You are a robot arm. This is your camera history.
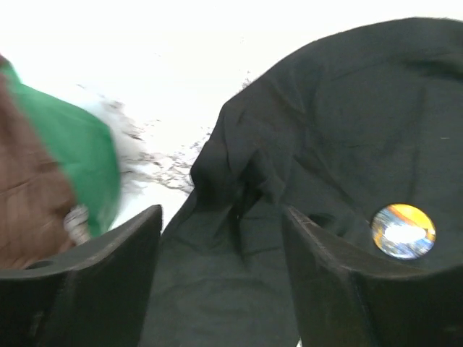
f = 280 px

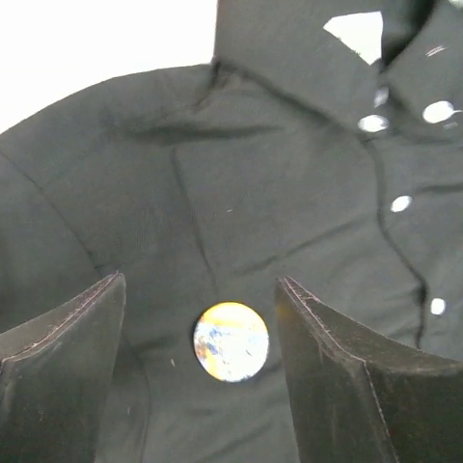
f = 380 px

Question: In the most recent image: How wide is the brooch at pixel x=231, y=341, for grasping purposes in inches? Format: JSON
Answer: {"answer_in": 1.9}

